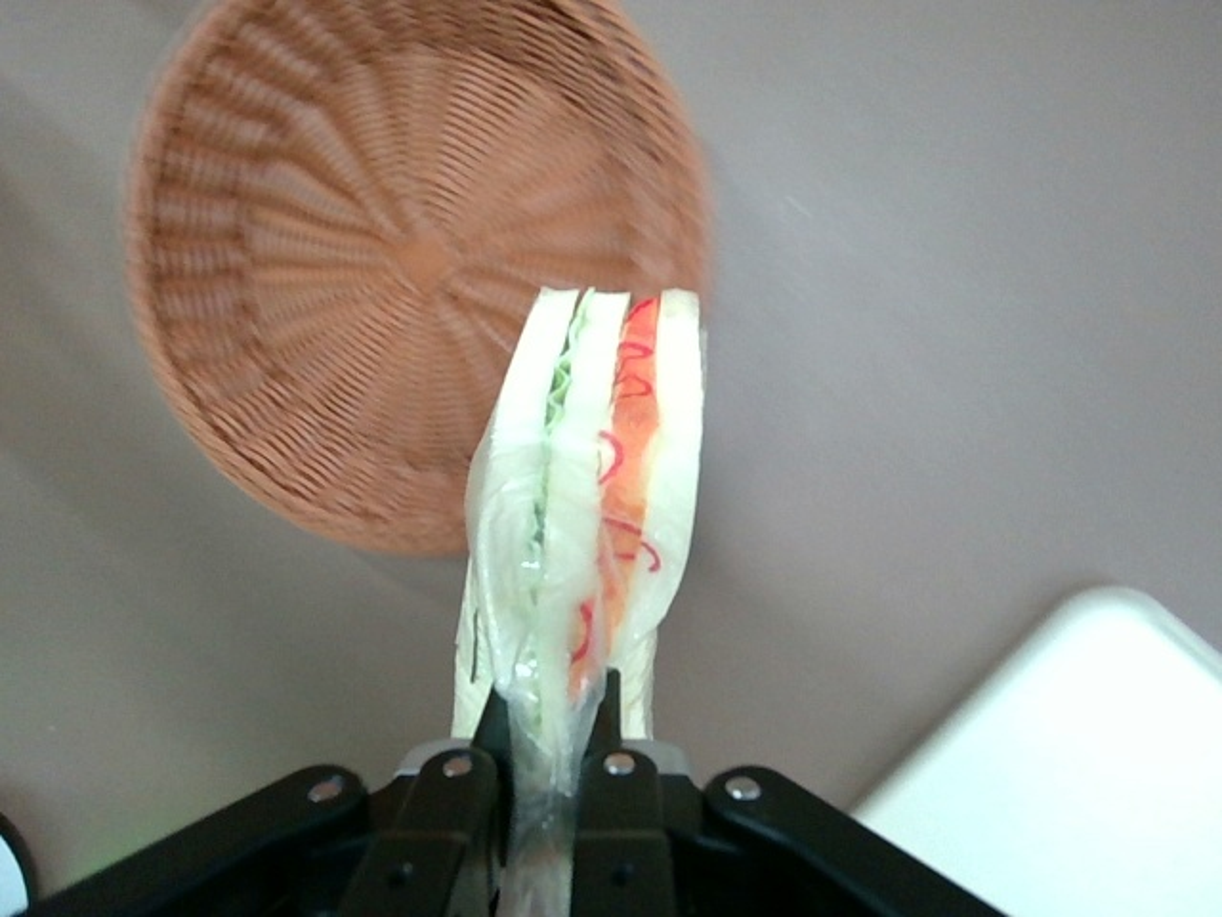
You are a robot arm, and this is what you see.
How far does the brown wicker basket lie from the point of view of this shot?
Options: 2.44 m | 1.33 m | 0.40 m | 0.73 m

0.40 m

